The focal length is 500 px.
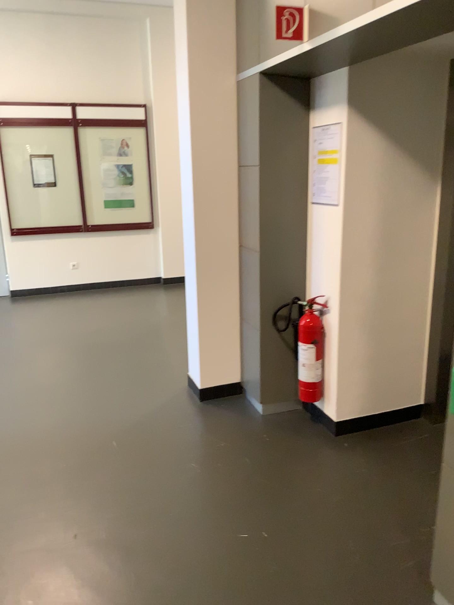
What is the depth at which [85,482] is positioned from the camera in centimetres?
263

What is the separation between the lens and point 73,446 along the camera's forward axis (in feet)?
9.73

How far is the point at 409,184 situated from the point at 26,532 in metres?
2.64

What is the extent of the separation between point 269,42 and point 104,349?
2.99 metres

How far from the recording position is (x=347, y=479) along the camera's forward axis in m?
2.61

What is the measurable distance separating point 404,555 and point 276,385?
134 cm

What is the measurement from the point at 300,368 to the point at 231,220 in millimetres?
1050

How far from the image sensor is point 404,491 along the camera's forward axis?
8.18 ft

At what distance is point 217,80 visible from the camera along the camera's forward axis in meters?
3.06

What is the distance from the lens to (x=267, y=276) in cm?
310

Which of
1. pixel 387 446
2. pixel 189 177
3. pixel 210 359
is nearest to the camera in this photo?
pixel 387 446

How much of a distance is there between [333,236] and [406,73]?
0.93 m

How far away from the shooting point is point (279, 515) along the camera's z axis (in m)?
2.36

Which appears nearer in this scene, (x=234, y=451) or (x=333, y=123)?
(x=333, y=123)

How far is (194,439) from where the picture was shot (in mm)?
3043

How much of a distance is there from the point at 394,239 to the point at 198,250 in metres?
1.22

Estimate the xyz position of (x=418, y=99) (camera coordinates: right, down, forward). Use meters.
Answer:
(1.05, -1.07, 2.74)

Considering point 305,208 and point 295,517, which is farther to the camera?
point 305,208

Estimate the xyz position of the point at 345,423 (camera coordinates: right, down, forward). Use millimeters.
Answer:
(723, 772, 3055)

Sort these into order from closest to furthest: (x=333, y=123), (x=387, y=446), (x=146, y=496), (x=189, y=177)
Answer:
(x=146, y=496)
(x=333, y=123)
(x=387, y=446)
(x=189, y=177)

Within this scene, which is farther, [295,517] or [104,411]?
[104,411]

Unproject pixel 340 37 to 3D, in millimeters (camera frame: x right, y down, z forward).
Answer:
(466, -1051, 2049)

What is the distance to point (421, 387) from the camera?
10.5 ft
